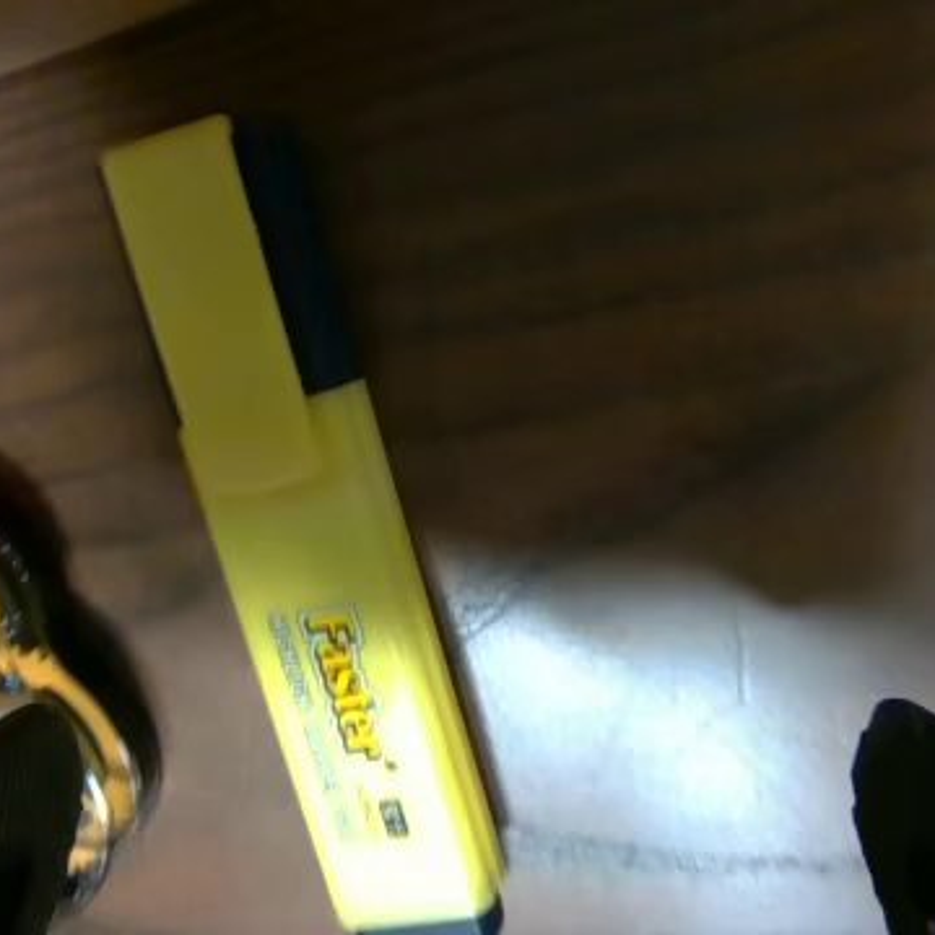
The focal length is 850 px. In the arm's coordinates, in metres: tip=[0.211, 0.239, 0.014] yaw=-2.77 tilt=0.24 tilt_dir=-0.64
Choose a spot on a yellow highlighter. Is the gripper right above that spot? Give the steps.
Yellow highlighter: pixel (279, 437)
Where the gripper would land: (485, 663)
Offset right in the picture ~ -0.024 m
Offset up in the picture ~ 0.035 m
Picture right, in the arm's axes = (cos(yaw), sin(yaw)) = (cos(-2.77), sin(-2.77)) = (-0.932, -0.363)
Picture up, in the arm's axes = (-sin(yaw), cos(yaw)) = (0.363, -0.932)
Move = offset right * picture right + offset up * picture up = -0.024 * (-0.932, -0.363) + 0.035 * (0.363, -0.932) = (0.035, -0.024) m
Target = tip + move = (0.211, 0.239) + (0.035, -0.024) = (0.246, 0.215) m
Length of the move = sqrt(0.035**2 + (-0.024)**2) = 0.042 m
Lined up (within 0.02 m)? 0.042 >= 0.02, so no
